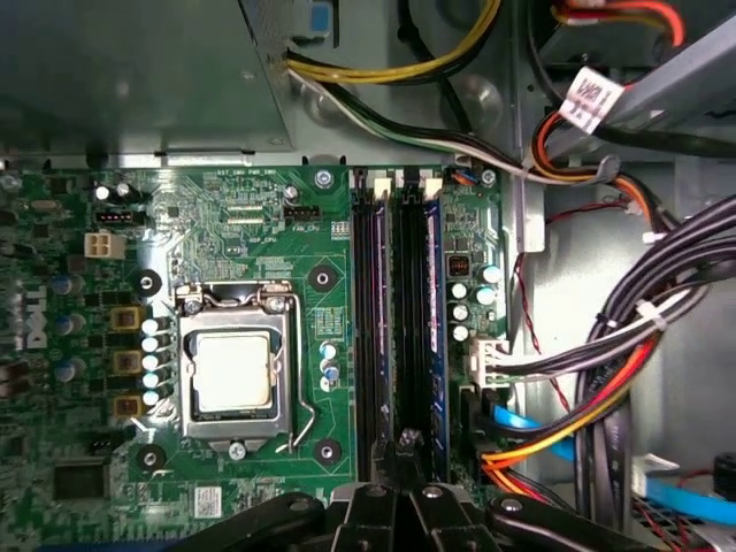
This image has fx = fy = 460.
please estimate depth for the spot at pixel <441, 464>
(Unit: centimetres) Roughly is fine. 18
I'd like the distance from the camera to the spot at pixel <251, 488>. (Unit: centimetres) Roughly is fine. 19
What's the depth to the spot at pixel <358, 337>, in centimetres? Roughly is fine. 20
